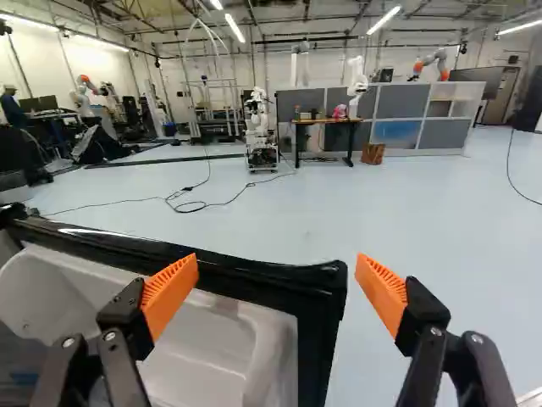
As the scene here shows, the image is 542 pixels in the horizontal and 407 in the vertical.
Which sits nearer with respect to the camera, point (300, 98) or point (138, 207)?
point (138, 207)

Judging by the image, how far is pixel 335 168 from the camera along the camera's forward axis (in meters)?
3.286

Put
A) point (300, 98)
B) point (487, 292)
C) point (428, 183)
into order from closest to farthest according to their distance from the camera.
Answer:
point (487, 292)
point (428, 183)
point (300, 98)

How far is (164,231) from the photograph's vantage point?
1.733 metres

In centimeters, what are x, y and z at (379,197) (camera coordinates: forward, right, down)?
(225.1, 111.3, -17.0)

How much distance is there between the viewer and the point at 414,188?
243.8cm

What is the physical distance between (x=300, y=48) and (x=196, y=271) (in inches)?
189.18

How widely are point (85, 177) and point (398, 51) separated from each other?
915.0cm

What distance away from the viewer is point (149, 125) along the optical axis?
7273mm

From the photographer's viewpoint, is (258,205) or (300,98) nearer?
(258,205)

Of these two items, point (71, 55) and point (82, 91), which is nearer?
point (82, 91)

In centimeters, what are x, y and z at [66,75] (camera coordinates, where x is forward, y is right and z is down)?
(506.5, -563.8, -362.6)

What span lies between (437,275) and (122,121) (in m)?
8.489

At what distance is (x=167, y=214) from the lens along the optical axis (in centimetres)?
201.1

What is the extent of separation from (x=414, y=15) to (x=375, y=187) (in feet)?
24.623

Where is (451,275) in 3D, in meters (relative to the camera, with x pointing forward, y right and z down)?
(1.216, 1.045, 0.387)

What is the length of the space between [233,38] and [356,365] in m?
8.486

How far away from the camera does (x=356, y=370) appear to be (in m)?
0.776

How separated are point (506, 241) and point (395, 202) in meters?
0.869

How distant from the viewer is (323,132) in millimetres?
3586

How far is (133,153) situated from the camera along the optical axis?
4.759 meters

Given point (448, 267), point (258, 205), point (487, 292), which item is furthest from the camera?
point (258, 205)

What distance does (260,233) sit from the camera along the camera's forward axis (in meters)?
1.655
